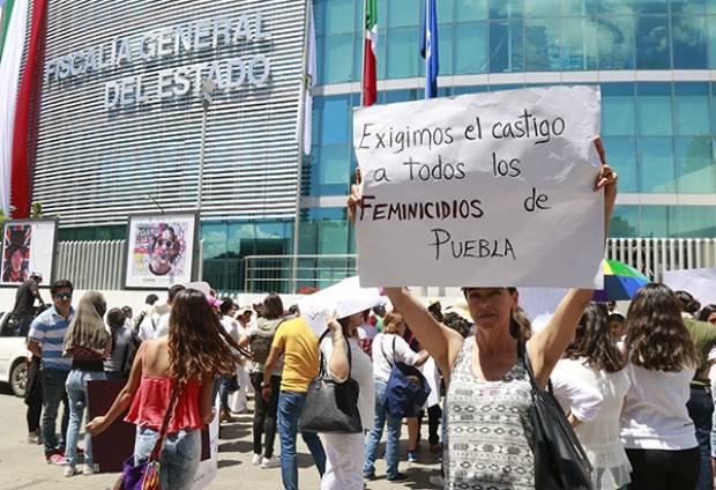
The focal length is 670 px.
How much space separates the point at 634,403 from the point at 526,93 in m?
2.42

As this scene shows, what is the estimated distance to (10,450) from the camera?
8375 millimetres

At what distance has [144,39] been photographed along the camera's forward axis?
31297mm

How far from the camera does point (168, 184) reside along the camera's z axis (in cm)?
2962

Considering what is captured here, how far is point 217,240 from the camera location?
92.2ft

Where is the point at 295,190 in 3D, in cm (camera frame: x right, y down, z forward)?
(-255, -222, 2694)

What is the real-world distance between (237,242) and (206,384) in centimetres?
2397

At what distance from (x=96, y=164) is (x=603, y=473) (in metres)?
31.9

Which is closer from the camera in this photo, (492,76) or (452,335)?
(452,335)

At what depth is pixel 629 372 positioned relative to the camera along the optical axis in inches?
159

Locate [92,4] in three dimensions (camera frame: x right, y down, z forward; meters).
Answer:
(-13.35, -12.13, 33.53)

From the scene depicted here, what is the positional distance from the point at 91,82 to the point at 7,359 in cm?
2386

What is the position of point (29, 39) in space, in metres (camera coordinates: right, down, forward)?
(-17.98, -11.22, 36.44)

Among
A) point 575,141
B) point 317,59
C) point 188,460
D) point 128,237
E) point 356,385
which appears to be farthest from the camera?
point 317,59

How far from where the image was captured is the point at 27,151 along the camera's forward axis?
35.4m

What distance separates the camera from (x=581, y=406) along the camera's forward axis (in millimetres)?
3863

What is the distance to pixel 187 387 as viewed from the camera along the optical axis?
4.02 m

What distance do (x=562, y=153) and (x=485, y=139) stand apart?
0.30 m

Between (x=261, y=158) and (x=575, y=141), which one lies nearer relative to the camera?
(x=575, y=141)

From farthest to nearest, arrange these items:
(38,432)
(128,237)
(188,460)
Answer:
(128,237) → (38,432) → (188,460)

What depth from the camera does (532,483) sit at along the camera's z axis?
90.6 inches

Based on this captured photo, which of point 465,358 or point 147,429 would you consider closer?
point 465,358

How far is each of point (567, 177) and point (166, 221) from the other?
19245 mm
